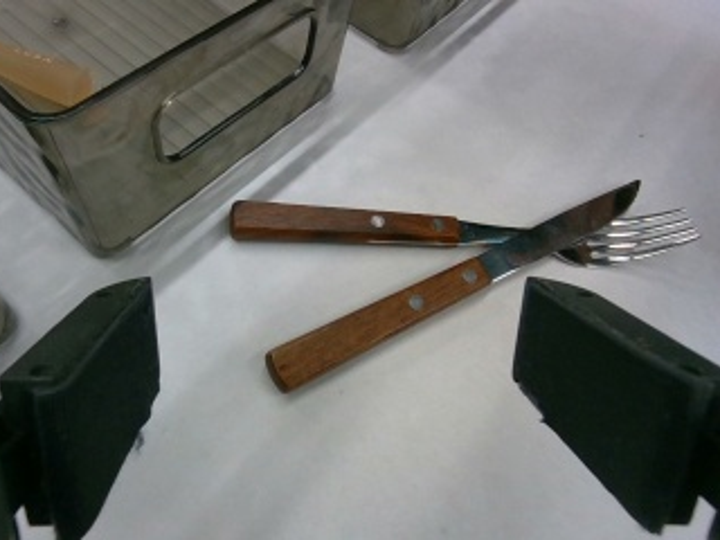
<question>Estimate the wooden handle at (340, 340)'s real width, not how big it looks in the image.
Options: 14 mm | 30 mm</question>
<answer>14 mm</answer>
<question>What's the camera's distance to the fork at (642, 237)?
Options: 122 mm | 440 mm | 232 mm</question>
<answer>232 mm</answer>
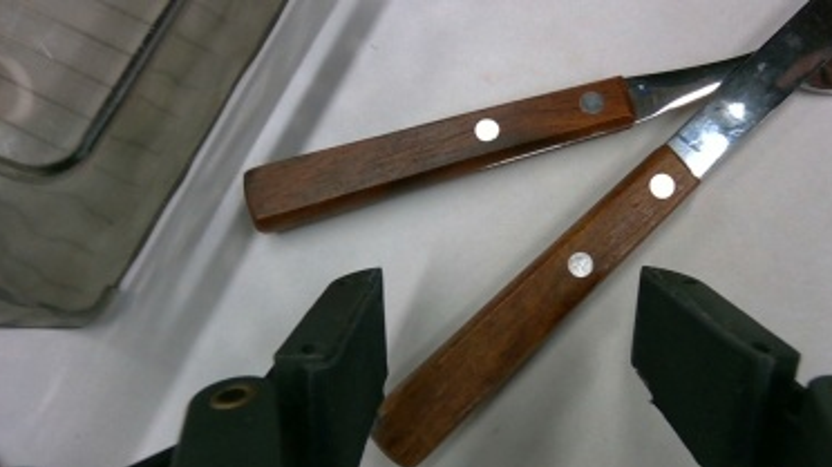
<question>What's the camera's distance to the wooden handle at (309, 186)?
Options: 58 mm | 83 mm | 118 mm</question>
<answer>118 mm</answer>
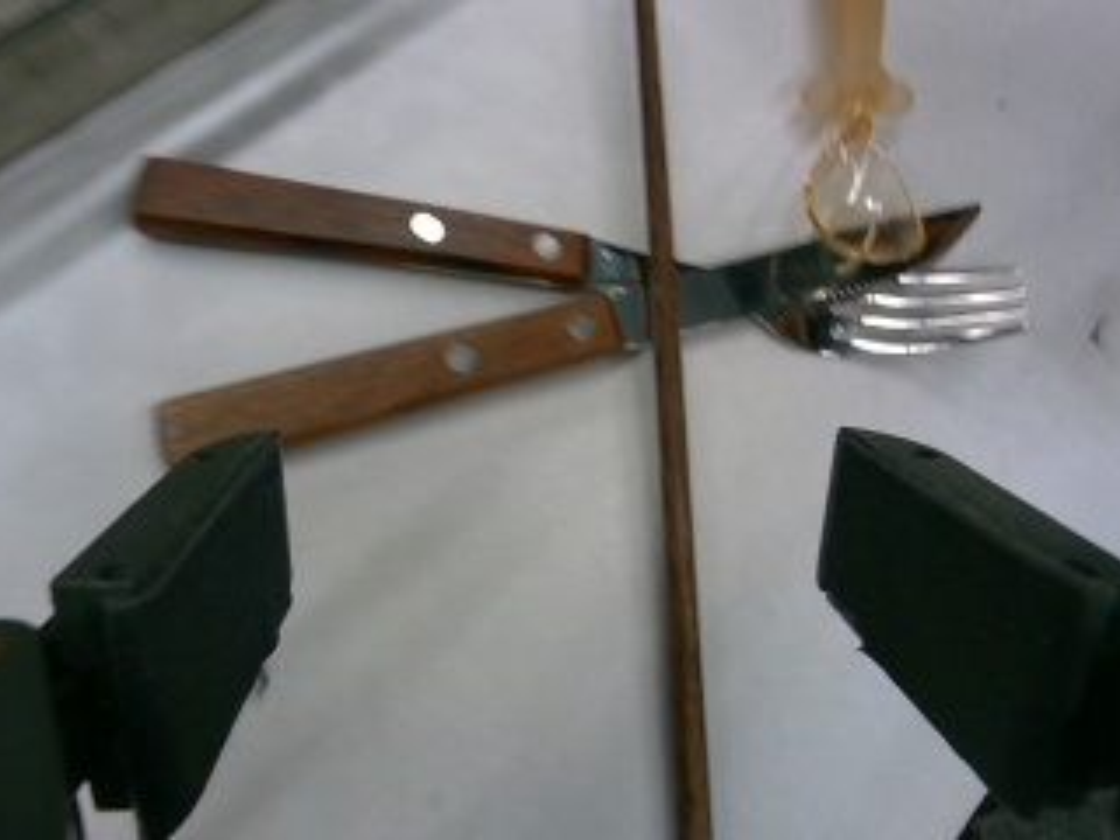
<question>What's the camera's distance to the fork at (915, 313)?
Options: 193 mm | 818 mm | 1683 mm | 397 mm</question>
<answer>193 mm</answer>
